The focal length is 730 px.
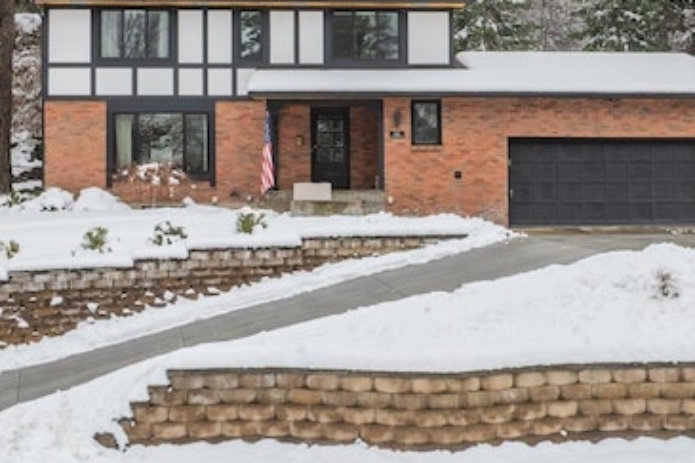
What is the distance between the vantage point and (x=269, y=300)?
9602mm

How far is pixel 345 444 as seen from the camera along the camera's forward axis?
6150mm

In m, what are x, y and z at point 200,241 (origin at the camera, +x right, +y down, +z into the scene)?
(-2.07, 0.11, 10.51)

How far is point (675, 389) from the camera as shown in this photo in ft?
19.9

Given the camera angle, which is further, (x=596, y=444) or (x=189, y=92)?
(x=189, y=92)

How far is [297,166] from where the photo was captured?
55.4 feet

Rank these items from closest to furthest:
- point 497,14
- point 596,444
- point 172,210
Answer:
point 596,444 → point 172,210 → point 497,14

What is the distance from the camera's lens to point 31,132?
2323 centimetres

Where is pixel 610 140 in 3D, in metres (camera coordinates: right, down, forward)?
(5.56, -1.93, 14.94)

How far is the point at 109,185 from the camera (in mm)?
16332

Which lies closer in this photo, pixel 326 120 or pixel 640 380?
pixel 640 380

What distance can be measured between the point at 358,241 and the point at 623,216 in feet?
22.9

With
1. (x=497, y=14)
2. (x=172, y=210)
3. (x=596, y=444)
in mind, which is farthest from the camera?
(x=497, y=14)

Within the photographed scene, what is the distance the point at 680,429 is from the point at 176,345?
522 centimetres

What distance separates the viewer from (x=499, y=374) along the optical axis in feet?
19.8

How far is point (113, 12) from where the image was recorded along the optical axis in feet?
53.2

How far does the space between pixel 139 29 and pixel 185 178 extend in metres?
3.56

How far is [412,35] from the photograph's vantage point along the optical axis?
1633 centimetres

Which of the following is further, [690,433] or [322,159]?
[322,159]

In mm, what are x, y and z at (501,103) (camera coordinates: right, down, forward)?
(3216, -2660, 14774)

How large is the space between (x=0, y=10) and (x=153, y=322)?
1232cm

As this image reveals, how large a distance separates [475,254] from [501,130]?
509cm

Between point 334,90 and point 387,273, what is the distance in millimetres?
5540
